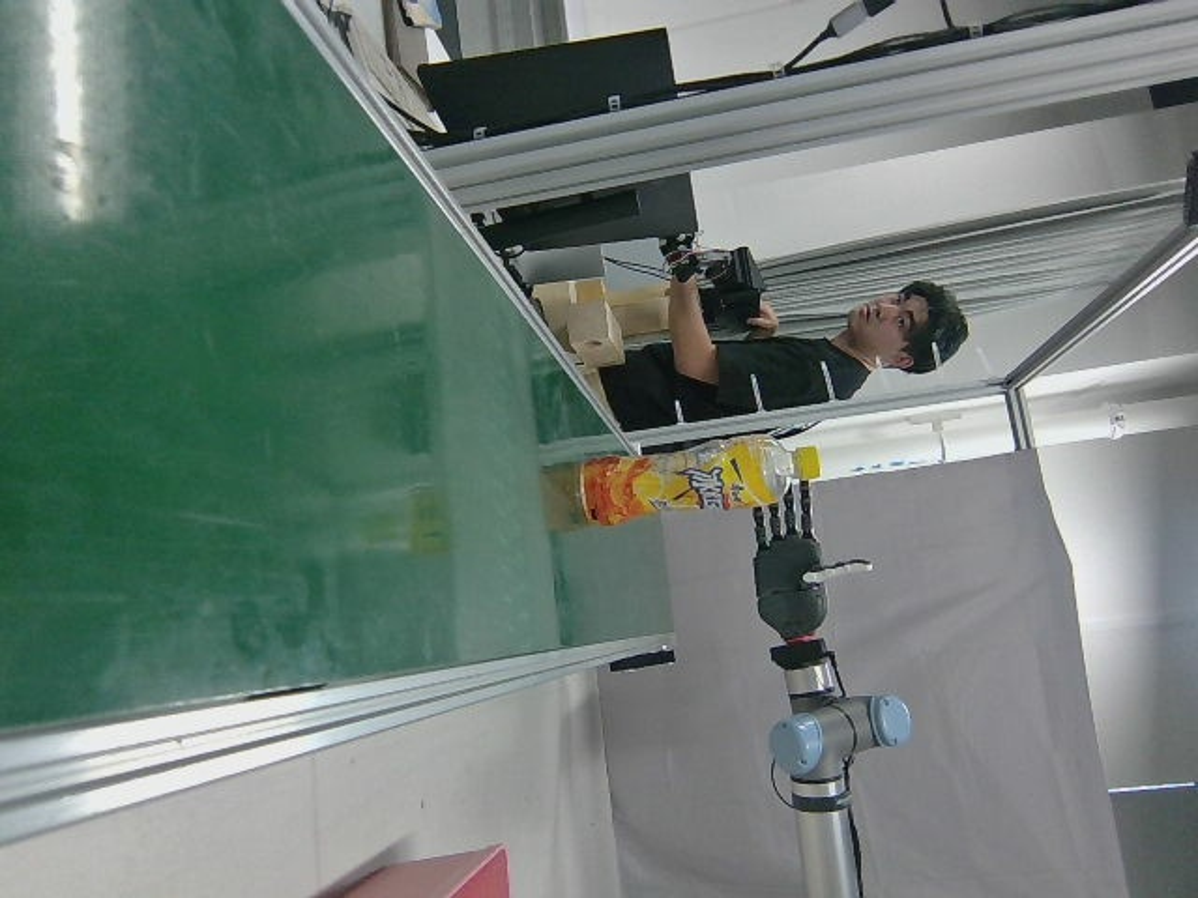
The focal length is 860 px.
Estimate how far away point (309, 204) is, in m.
0.304
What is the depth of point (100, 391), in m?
0.187
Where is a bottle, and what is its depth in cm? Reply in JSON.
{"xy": [671, 477], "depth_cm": 83.1}
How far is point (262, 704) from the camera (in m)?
0.236
